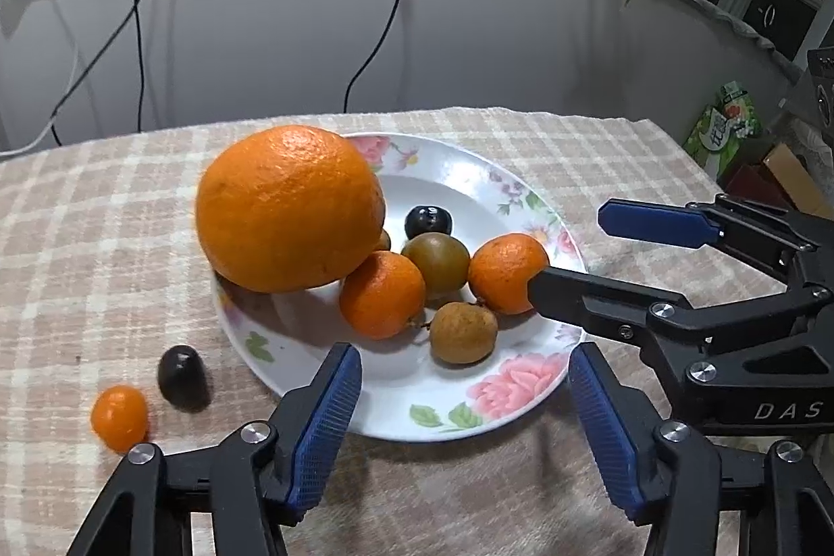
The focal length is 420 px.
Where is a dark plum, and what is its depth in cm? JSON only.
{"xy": [428, 222], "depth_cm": 21.5}
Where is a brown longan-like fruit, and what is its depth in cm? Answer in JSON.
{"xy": [464, 332], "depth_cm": 16.9}
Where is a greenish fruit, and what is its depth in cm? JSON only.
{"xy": [437, 261], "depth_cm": 18.8}
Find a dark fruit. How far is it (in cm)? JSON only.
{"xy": [184, 375], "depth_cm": 12.9}
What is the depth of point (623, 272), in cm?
26.7
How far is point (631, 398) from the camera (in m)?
0.090
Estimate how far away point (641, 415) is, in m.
0.083
